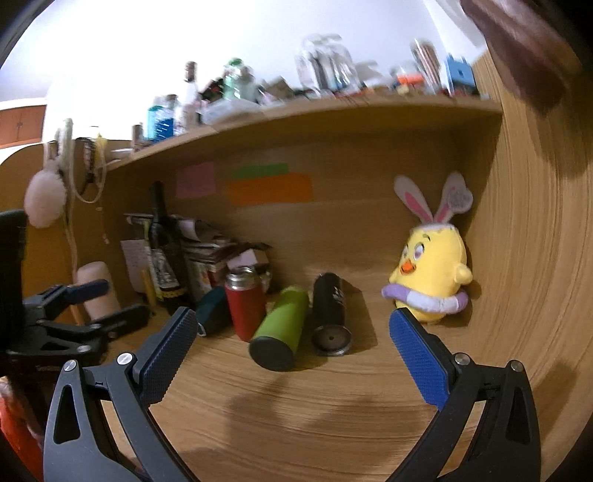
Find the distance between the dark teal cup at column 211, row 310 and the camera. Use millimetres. 385 mm
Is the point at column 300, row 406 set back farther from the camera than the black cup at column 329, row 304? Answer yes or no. No
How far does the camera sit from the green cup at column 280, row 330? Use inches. 12.2 in
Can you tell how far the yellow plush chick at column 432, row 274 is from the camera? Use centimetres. 31.2 cm
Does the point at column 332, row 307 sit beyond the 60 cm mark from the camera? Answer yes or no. No
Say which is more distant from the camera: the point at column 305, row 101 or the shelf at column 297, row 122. The shelf at column 297, row 122
